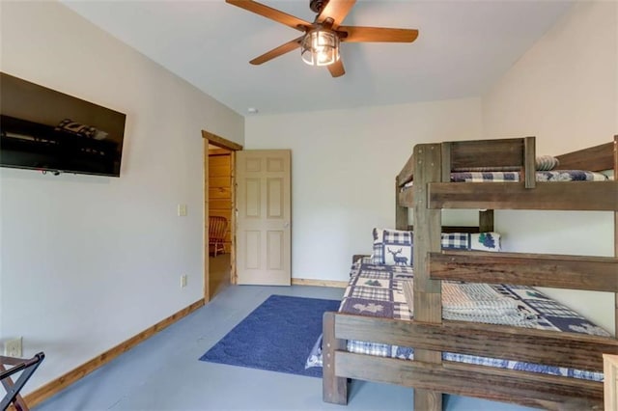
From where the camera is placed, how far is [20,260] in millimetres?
1620

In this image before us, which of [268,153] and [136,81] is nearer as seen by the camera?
[136,81]

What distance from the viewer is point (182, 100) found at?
2.92 m

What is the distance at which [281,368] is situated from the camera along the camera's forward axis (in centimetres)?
203

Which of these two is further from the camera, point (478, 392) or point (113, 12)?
point (113, 12)

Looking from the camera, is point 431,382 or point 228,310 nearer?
point 431,382

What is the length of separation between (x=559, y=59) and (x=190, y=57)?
113 inches

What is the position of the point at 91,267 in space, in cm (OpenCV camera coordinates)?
(-155, 44, 201)

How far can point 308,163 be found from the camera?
407cm

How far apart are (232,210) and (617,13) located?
13.2 ft

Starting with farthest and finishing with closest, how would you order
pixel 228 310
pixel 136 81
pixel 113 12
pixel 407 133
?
1. pixel 407 133
2. pixel 228 310
3. pixel 136 81
4. pixel 113 12

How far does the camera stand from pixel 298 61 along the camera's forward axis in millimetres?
2555

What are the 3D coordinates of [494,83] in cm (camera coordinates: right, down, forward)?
(201, -132, 305)

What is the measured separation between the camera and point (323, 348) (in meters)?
1.65

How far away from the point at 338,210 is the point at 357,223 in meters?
0.32

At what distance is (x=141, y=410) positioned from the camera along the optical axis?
5.33 ft

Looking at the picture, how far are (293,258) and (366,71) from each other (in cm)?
262

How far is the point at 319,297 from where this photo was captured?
353 cm

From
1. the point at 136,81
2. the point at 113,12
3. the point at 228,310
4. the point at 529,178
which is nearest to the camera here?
the point at 529,178

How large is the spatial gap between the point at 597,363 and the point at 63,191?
3104 millimetres

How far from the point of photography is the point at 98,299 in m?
2.06

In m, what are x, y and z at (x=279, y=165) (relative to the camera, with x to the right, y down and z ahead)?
(-0.42, -0.57, 4.03)

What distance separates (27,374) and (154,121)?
6.59 ft
